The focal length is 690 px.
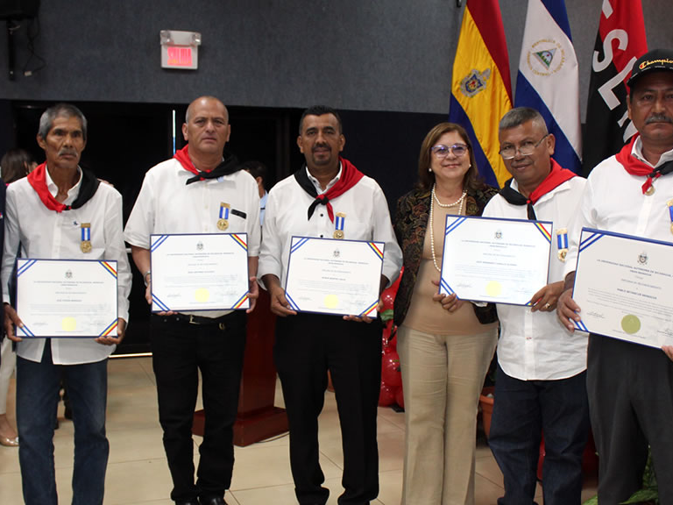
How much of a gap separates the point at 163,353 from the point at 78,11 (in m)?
3.98

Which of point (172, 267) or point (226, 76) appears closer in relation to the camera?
point (172, 267)

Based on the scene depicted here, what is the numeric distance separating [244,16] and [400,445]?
13.2 ft

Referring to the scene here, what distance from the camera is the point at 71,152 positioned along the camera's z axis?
2574mm

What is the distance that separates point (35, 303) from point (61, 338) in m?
0.16

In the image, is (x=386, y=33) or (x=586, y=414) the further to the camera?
(x=386, y=33)

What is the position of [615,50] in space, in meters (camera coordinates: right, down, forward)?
(1.62, -1.18, 4.05)

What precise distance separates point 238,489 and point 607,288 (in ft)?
7.12

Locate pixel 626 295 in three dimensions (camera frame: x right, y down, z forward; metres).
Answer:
(0.81, 0.12, 1.95)

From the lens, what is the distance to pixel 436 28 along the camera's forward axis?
6.69 meters

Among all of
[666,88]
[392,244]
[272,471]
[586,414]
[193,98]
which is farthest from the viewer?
[193,98]

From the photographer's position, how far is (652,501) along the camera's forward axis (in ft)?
7.88

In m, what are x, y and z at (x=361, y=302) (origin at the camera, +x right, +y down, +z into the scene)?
(0.10, 0.20, 2.73)

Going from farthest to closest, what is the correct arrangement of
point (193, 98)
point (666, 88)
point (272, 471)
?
1. point (193, 98)
2. point (272, 471)
3. point (666, 88)

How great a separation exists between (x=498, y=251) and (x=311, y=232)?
2.65 ft

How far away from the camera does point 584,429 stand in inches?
96.5

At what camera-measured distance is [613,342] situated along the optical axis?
204 cm

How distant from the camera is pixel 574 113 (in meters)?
4.24

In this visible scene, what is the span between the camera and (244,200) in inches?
116

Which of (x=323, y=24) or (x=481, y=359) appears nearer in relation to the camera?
(x=481, y=359)

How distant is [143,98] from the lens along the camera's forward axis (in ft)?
19.4

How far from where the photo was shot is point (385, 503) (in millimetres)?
3225

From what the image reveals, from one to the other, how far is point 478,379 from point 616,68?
2327 mm
